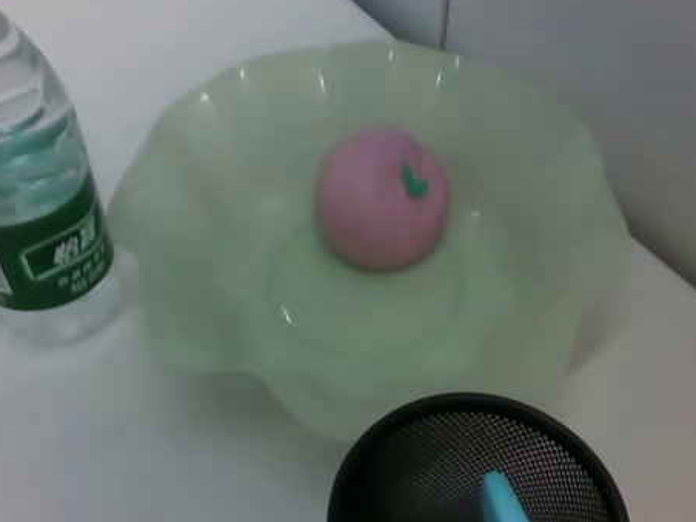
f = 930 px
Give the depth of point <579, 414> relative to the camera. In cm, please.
39.6 centimetres.

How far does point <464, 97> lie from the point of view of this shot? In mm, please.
460 millimetres from the camera.

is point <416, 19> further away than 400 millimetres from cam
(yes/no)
Yes.

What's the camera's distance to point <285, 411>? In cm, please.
It's 39.3 centimetres away.

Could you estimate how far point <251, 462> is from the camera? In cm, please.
The camera is 37.8 centimetres from point <251, 462>.

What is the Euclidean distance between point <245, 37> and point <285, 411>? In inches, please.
I'd say 10.2 inches.

